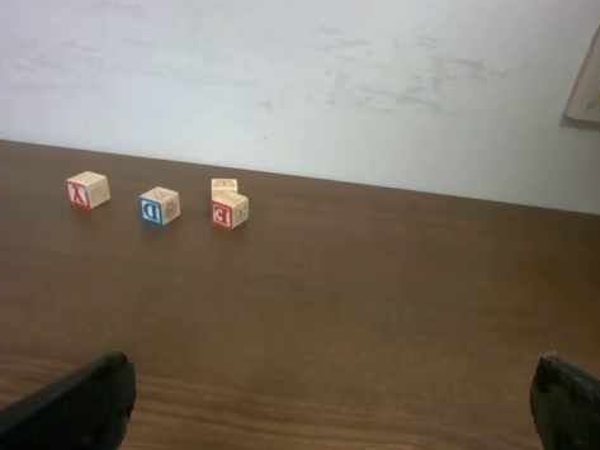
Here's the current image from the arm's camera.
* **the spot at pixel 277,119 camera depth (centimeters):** 59.6
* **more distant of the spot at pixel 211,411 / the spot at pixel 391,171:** spot at pixel 391,171
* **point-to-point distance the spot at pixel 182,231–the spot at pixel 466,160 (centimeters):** 41.0
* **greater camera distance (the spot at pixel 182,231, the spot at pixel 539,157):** spot at pixel 539,157
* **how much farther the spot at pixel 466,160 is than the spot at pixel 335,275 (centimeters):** 17.5
